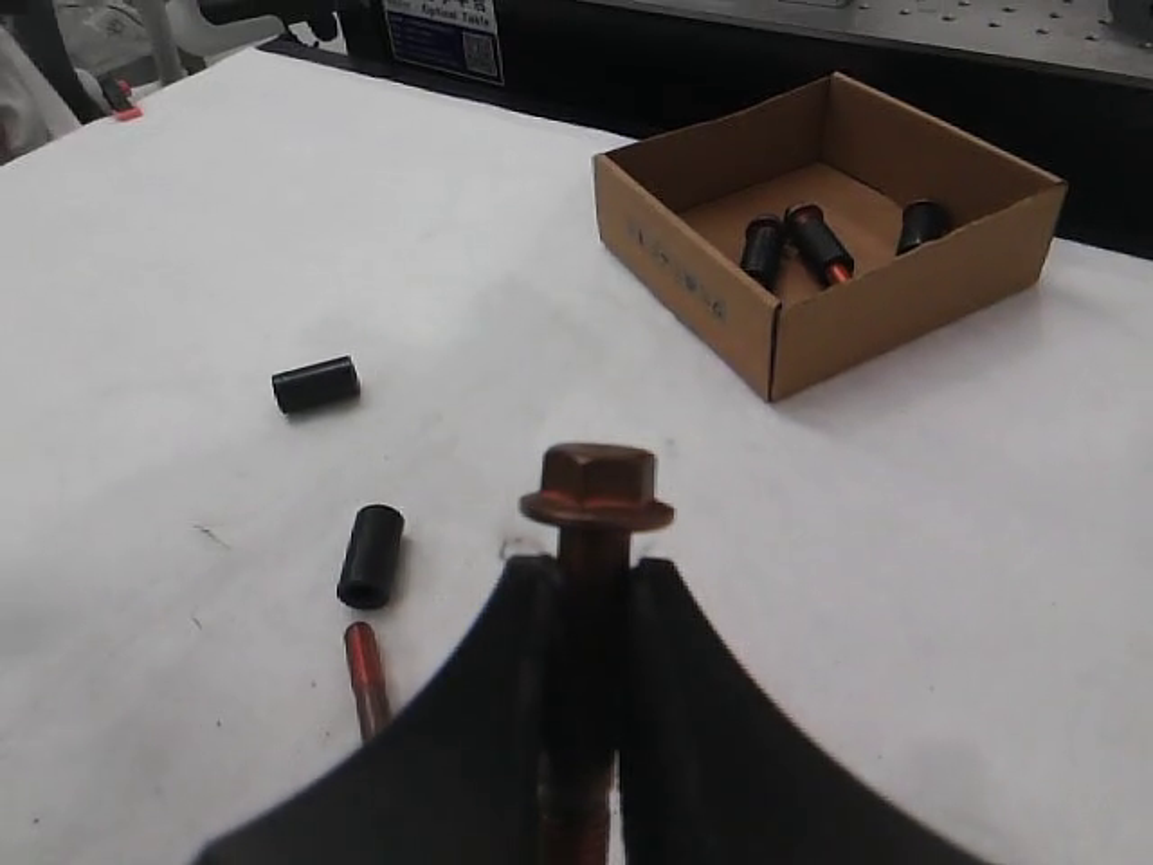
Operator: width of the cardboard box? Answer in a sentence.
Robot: That'd be about 17 centimeters.
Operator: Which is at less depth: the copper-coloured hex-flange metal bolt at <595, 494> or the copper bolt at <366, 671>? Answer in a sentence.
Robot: The copper-coloured hex-flange metal bolt is closest.
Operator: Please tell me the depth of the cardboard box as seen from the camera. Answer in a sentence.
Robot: That's 47 centimeters.
